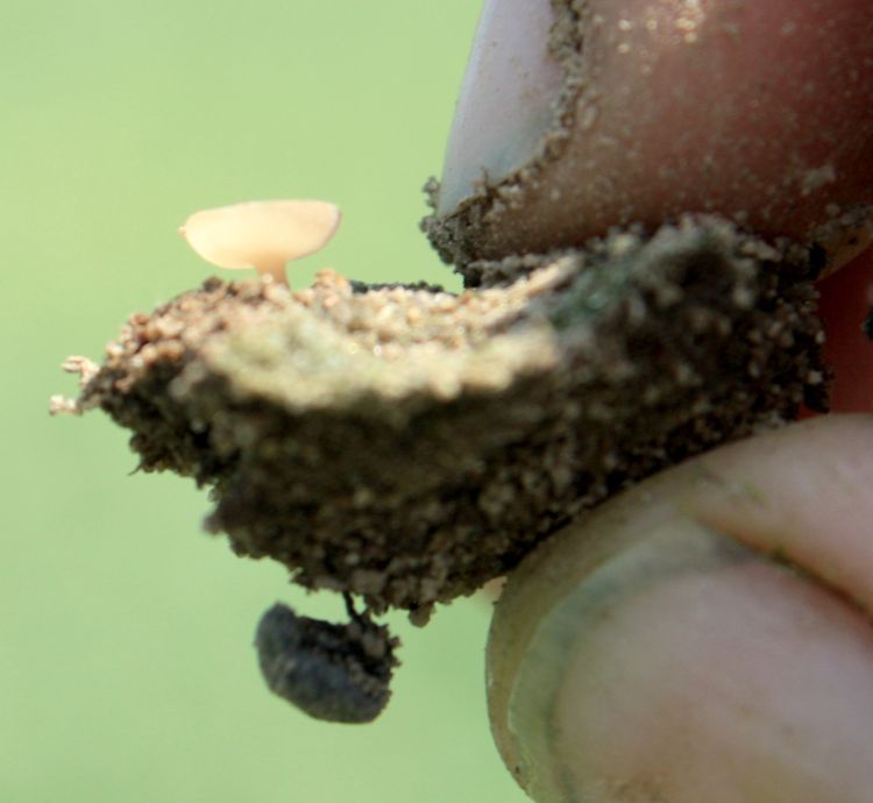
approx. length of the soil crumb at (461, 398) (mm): 29
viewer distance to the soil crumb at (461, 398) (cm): 5
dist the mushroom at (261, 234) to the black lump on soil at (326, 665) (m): 0.02
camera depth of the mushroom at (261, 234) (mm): 62
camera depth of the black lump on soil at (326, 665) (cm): 6
